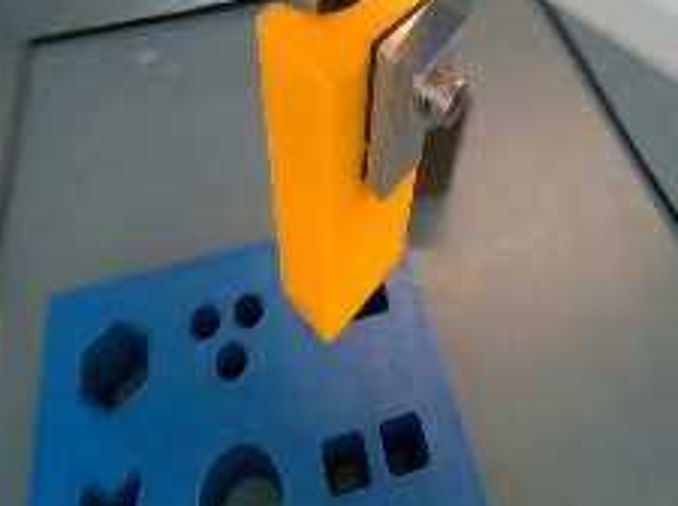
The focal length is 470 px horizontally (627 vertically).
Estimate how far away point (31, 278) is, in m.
0.355
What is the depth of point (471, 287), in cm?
35.4
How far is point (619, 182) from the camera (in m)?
0.400
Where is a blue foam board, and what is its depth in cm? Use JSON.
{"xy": [155, 405], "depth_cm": 26.2}
